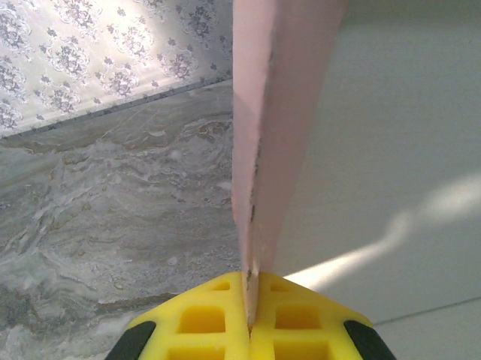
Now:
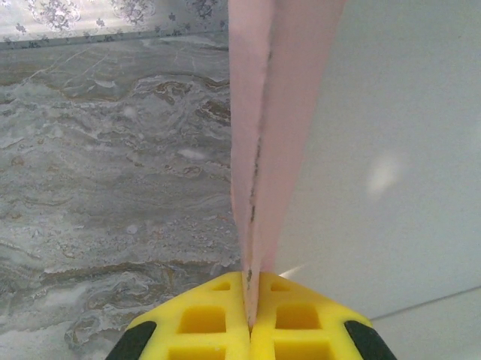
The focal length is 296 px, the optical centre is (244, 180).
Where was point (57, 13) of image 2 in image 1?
[121, 83]
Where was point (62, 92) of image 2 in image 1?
[123, 145]
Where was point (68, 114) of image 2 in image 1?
[126, 163]
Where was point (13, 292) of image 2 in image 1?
[74, 320]
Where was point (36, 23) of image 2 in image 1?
[107, 95]
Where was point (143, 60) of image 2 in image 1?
[188, 108]
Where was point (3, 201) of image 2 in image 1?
[73, 241]
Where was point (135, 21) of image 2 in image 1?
[183, 77]
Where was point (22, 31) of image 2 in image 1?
[98, 103]
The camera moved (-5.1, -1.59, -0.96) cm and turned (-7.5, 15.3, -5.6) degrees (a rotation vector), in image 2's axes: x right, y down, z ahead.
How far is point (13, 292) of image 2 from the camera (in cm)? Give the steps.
In image 1: (74, 320)
Lens distortion: small
Without the rotation = (74, 320) rotated by (7.5, -15.3, 5.6) degrees = (-54, 277)
Shift in x = -54 − 13 = -67 px
Pixels from centre = -54 − 244 = -298 px
Depth = (focal length × move right − pixels from centre × move ahead) / shift = (296 × (-5.1) − (-298) × (-0.96)) / (-67) = (-1509.6 − 286.08) / (-67) = -1795.68 / (-67) = 26.8 cm
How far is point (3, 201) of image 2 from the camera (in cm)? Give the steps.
In image 1: (73, 241)
Lens distortion: small
Without the rotation = (73, 241) rotated by (7.5, -15.3, 5.6) degrees = (-55, 186)
Shift in x = -55 − 3 = -58 px
Pixels from centre = -55 − 244 = -299 px
Depth = (focal length × move right − pixels from centre × move ahead) / shift = (296 × (-5.1) − (-299) × (-0.96)) / (-58) = (-1509.6 − 287.04) / (-58) = -1796.64 / (-58) = 31.0 cm
